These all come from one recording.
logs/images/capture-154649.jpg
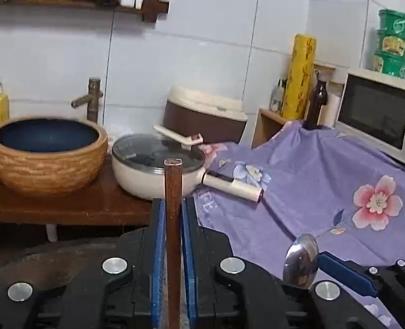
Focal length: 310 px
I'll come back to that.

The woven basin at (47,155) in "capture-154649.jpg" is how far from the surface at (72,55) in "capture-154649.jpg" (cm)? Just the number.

48.3

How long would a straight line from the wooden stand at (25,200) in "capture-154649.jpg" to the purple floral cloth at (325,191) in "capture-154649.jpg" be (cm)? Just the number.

90.1

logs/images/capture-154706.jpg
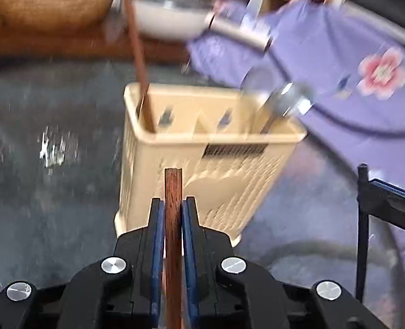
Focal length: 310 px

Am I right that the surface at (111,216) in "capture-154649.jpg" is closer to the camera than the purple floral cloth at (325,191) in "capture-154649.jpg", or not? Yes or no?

Yes.

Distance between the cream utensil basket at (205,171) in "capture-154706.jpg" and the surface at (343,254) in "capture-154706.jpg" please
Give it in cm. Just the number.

26.0

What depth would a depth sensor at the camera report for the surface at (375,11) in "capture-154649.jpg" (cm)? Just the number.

97.1

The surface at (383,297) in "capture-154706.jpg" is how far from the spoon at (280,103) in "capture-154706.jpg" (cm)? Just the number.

28.9

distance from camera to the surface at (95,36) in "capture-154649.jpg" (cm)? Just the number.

99.9

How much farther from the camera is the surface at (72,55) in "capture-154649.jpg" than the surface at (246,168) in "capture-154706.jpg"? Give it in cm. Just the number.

74.6

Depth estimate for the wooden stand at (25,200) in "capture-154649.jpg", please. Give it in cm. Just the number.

74.0

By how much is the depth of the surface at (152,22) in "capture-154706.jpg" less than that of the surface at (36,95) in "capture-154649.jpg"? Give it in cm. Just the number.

25.6

